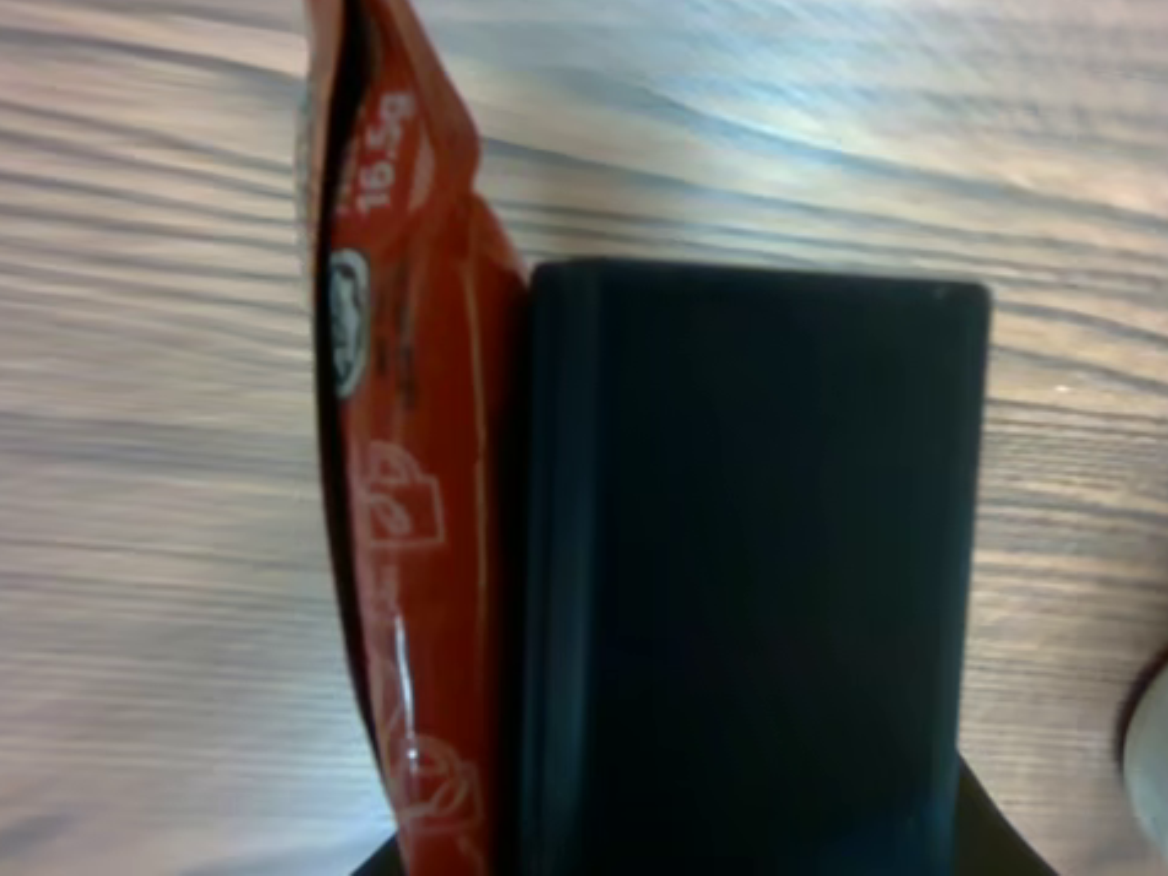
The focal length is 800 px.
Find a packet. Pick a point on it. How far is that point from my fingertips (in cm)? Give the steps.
Where the fingertips would meet: at (680, 719), depth ≈ 9.5 cm
Packet: at (420, 285), depth ≈ 5.4 cm
Forward = object depth - fingertip depth = 5.4 - 9.5 = -4.1 cm
Right of the fingertips ≈ -1.7 cm
Down from the fingertips ≈ -4.4 cm
Distance = sqrt(forward^2 + right^2 + down^2) = sqrt((-4.1)^2 + (-1.7)^2 + (-4.4)^2) = 6.2 cm
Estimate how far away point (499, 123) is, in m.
0.142
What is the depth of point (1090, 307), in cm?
16.1
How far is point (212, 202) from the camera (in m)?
0.141
